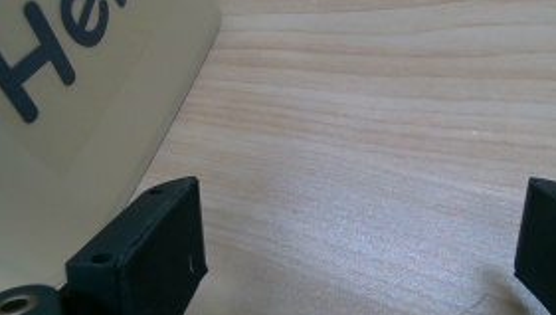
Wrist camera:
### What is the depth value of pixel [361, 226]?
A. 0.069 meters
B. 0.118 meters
B. 0.118 meters

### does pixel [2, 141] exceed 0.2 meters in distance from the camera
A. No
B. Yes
A. No

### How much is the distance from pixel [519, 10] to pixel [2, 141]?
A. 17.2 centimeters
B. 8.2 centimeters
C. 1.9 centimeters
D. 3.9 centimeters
A. 17.2 centimeters

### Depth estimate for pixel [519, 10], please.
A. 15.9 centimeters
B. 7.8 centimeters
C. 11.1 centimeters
A. 15.9 centimeters

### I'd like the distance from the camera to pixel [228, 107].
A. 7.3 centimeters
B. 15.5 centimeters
B. 15.5 centimeters

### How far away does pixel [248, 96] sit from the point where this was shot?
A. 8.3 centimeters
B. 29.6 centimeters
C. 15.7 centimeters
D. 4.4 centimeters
C. 15.7 centimeters

